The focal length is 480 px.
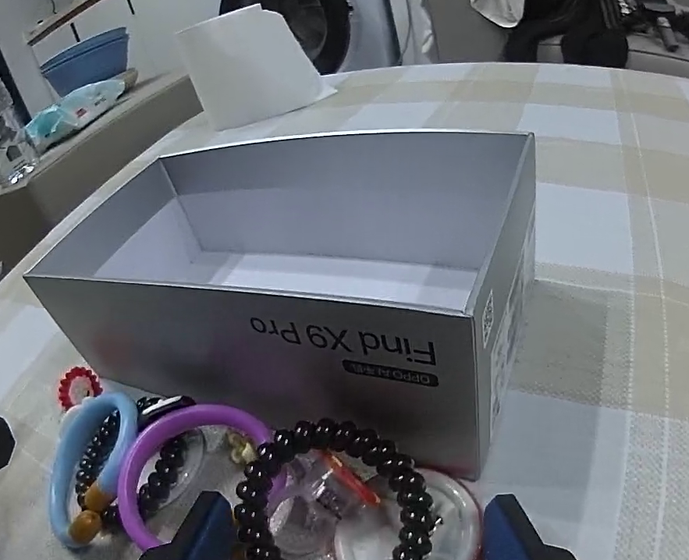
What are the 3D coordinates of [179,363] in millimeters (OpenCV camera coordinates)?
(-56, 27, 155)

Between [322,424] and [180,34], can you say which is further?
[180,34]

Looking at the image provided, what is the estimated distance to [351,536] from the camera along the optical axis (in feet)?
0.367

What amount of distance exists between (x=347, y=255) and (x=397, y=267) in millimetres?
26

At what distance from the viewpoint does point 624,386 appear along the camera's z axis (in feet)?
0.455

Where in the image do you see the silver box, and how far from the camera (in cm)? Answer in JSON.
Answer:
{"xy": [314, 332], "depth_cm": 11.2}

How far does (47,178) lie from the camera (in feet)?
1.473

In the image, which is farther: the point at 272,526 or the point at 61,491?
the point at 61,491

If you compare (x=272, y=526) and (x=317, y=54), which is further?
(x=317, y=54)

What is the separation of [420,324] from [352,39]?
1.405m

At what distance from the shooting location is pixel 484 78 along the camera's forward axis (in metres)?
0.438

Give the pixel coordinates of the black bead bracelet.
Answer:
(338,520)

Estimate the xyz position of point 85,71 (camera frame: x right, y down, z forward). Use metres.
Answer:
(-0.416, -0.362, 0.656)

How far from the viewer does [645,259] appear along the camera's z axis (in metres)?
0.186

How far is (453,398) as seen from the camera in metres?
0.107

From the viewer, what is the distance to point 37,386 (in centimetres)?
21.6

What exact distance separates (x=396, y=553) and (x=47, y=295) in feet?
0.535

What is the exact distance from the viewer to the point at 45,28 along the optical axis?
175.8cm

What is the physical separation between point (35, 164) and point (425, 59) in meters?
1.083
